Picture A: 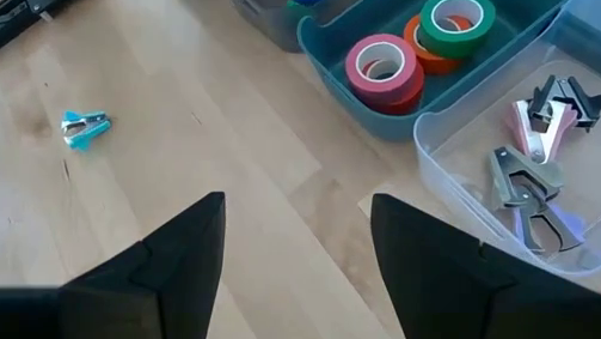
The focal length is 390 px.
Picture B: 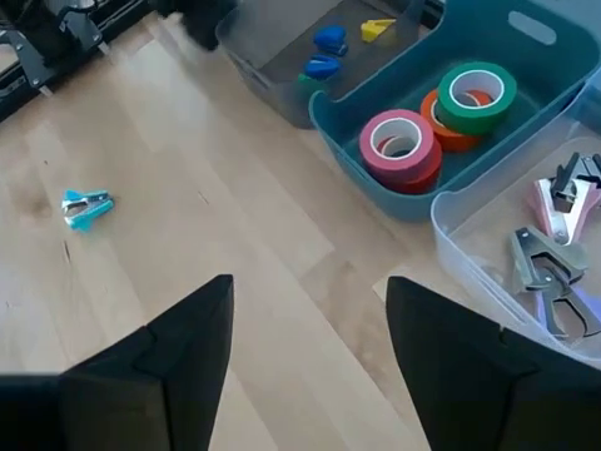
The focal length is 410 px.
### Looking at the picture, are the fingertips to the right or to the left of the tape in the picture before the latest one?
left

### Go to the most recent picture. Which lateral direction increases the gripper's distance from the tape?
left

